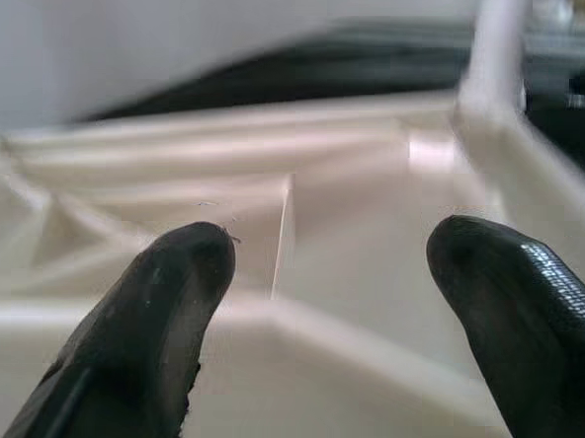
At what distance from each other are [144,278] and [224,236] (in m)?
0.030

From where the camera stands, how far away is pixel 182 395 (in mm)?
71

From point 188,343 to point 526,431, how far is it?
60 millimetres

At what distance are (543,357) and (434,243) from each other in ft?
0.135

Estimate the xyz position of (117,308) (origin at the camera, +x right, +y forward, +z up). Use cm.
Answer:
(-2.7, 6.2, -1.4)

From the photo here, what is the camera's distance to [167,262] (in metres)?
0.072

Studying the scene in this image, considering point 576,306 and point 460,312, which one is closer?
point 576,306

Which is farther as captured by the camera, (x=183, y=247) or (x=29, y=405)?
(x=183, y=247)

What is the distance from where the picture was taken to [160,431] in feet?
0.210

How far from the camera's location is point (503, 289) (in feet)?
0.227

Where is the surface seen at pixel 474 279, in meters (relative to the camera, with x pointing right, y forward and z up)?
(0.036, 0.079, -0.012)

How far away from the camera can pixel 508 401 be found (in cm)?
7.0

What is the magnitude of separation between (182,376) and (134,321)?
0.016 m

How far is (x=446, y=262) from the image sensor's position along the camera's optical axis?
0.302 feet

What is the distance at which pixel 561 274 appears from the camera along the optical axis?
0.210 feet

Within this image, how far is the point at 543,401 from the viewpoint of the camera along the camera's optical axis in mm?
61

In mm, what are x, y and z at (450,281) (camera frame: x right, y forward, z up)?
(36, 90, -14)

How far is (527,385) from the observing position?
0.065m

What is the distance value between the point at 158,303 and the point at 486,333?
0.196ft

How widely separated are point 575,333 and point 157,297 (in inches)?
2.50

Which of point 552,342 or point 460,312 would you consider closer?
point 552,342
